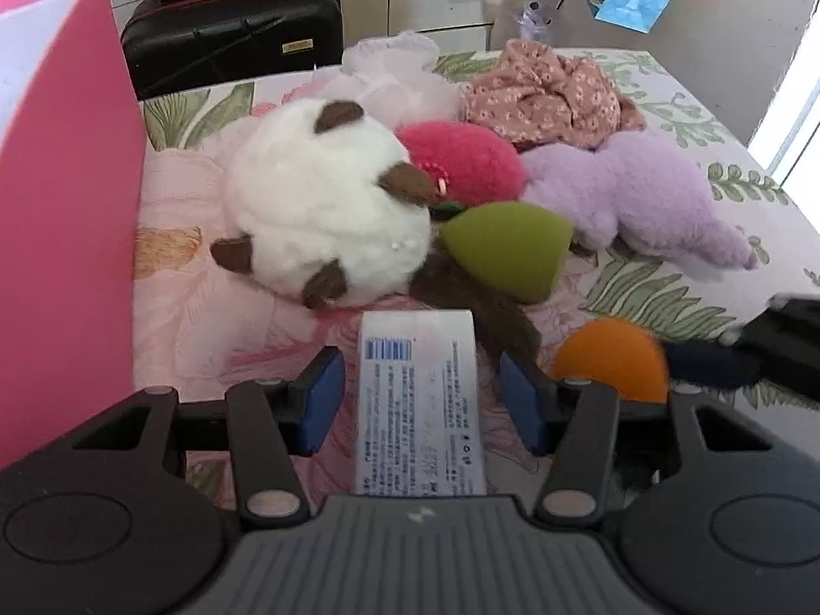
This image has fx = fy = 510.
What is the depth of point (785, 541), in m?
0.04
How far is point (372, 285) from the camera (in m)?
0.17
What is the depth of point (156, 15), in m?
0.64
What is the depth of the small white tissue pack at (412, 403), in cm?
16.4
